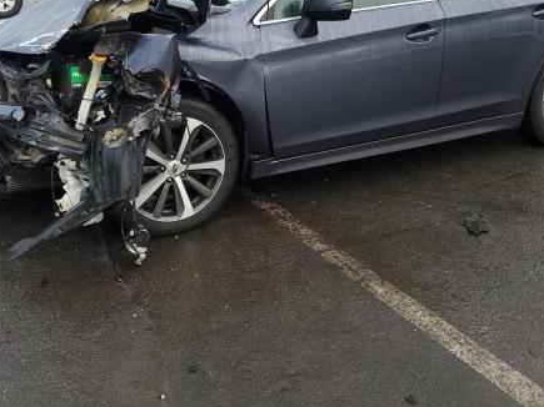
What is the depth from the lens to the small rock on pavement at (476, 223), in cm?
373.6
